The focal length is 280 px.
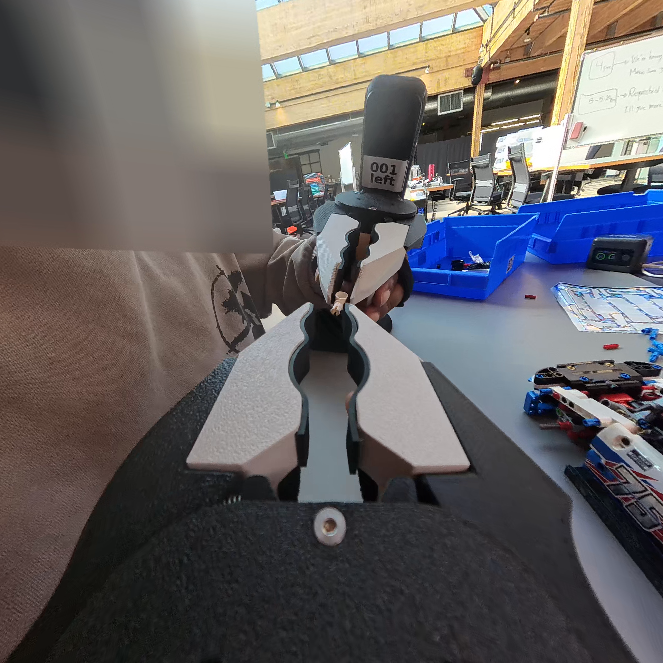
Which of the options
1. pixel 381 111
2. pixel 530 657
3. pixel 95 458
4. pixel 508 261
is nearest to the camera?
pixel 530 657

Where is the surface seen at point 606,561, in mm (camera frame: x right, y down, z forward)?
(160, 133, 162)

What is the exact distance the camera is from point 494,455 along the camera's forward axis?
65 millimetres

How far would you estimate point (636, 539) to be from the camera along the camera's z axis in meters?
0.163

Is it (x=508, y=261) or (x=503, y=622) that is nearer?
(x=503, y=622)

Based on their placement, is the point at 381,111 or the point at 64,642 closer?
the point at 64,642

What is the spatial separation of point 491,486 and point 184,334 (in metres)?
0.242

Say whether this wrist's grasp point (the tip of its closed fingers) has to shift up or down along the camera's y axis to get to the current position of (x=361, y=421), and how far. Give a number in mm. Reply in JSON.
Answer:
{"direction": "down", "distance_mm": 38}

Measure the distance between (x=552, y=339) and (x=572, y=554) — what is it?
39.8 cm

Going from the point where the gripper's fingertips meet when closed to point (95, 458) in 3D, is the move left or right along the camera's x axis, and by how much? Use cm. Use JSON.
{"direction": "left", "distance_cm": 13.5}

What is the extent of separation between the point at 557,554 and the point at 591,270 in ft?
2.296

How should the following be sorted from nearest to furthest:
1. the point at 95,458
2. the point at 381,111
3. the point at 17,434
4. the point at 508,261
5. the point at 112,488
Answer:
the point at 112,488
the point at 17,434
the point at 95,458
the point at 381,111
the point at 508,261

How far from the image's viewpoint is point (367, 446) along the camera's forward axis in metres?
0.071

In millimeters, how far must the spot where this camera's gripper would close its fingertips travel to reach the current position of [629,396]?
266

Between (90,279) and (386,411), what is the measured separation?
0.676 ft

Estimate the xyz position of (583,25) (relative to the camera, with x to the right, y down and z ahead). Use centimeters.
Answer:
(323.8, -393.0, 357.5)

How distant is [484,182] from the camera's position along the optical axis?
13.511 feet

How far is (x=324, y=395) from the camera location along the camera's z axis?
1.073 ft

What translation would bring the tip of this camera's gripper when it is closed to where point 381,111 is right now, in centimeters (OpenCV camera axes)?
(3.8, -15.3, 5.8)

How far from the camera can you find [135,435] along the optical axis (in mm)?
180

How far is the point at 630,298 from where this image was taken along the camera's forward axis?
0.424 meters

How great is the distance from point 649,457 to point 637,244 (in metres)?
0.521

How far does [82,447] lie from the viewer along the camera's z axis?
0.513ft

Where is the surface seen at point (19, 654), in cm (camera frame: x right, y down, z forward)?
(-4.4, 4.6, 4.0)

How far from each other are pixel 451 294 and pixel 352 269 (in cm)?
34.5

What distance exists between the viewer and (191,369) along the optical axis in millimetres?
233

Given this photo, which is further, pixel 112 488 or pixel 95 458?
pixel 95 458
